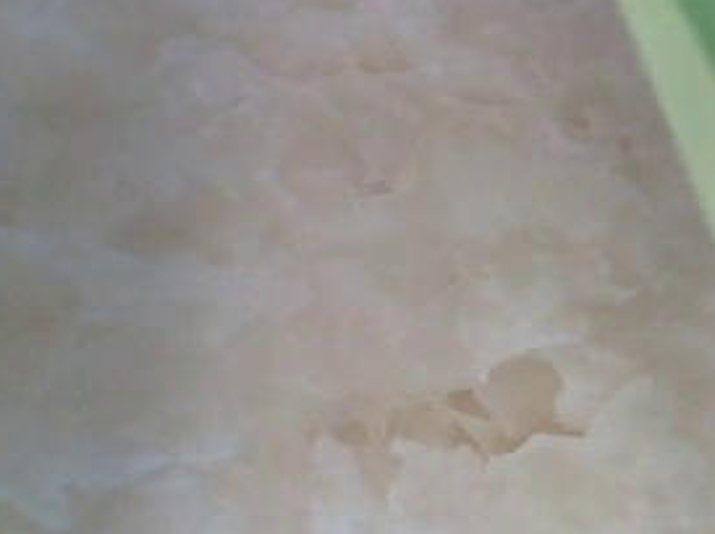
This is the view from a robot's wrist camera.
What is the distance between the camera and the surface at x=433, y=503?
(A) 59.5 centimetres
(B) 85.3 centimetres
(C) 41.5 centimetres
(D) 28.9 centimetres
D
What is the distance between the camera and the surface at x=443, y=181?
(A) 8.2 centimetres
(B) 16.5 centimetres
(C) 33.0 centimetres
C
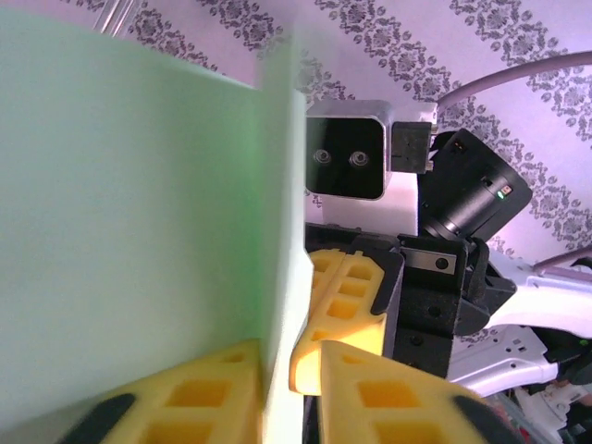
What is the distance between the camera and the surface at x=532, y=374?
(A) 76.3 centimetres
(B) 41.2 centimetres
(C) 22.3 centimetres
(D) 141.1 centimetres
B
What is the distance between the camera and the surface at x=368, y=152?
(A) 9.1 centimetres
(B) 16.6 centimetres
B
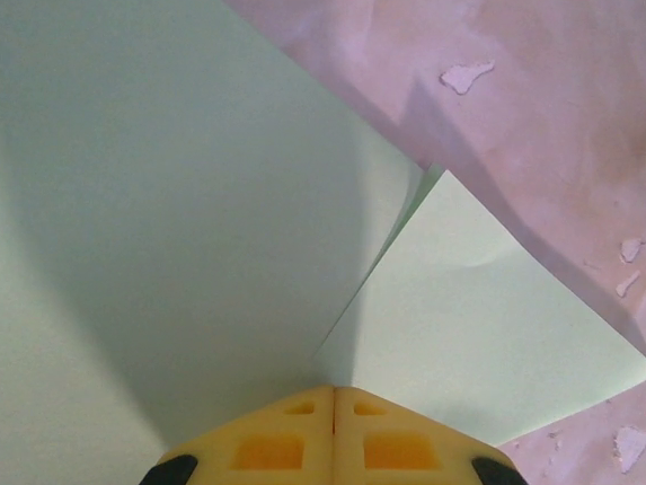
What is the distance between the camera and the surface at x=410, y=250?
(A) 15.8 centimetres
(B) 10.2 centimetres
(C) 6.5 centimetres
B
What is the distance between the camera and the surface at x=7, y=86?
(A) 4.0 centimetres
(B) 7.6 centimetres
B
